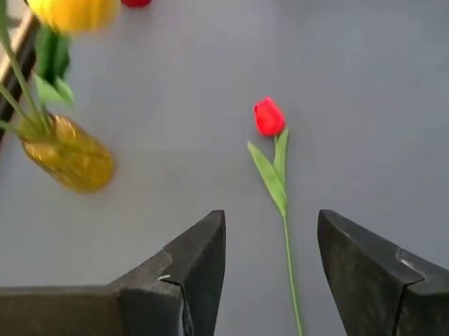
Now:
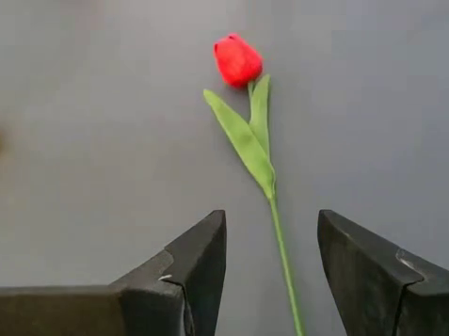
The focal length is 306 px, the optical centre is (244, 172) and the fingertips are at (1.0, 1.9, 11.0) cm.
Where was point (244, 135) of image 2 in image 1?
[270, 174]
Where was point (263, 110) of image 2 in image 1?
[282, 154]
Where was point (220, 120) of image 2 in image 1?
[256, 163]
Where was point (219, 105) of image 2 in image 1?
[256, 153]
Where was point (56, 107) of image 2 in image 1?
[148, 142]
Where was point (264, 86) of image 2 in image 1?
[285, 137]
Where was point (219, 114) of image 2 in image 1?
[256, 159]
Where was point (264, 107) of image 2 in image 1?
[283, 152]
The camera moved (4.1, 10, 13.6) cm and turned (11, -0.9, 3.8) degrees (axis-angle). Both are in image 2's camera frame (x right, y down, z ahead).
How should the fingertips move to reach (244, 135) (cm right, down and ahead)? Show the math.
Same point in image 1: (270, 174)
Lens distortion: small
With the camera's turn undone = (270, 174) rotated by (-11, 0.9, -3.8) degrees = (277, 232)
Parallax in y = 232 - 135 = 97 px
Pixels from centre = 232 - 172 = 60 px
Depth = (focal length * move down - pixels from centre * move ahead) / parallax = (306 * 10 - 60 * 13.6) / 97 = (3060 - 816) / 97 = 2244 / 97 = 23.1 cm
Right of the camera = (x - centre x) * depth / focal length = (244 - 244) * 23.1 / 306 = 0.0 cm
Down from the camera = (y - centre y) * depth / focal length = (135 - 172) * 23.1 / 306 = -2.8 cm
Offset = (right, down, depth) - fingertips = (0.0, -2.8, 23.1) - (1.0, 1.9, 11.0) = (-1.0, -4.7, 12.1) cm
Would the fingertips close on that exact spot? no
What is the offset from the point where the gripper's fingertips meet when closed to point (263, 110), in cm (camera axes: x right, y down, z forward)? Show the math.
Same point in image 1: (282, 154)
Lens distortion: small
With the camera's turn undone = (282, 154) rotated by (-11, 0.9, -3.8) degrees = (288, 210)
Parallax in y = 210 - 110 = 100 px
Pixels from centre = 210 - 172 = 38 px
Depth = (focal length * move down - pixels from centre * move ahead) / parallax = (306 * 10 - 38 * 13.6) / 100 = (3060 - 516.8) / 100 = 2543.2 / 100 = 25.4 cm
Right of the camera = (x - centre x) * depth / focal length = (263 - 244) * 25.4 / 306 = 1.6 cm
Down from the camera = (y - centre y) * depth / focal length = (110 - 172) * 25.4 / 306 = -5.1 cm
Offset = (right, down, depth) - fingertips = (1.6, -5.1, 25.4) - (1.0, 1.9, 11.0) = (0.6, -7.0, 14.4) cm
Would the fingertips close on that exact spot? no
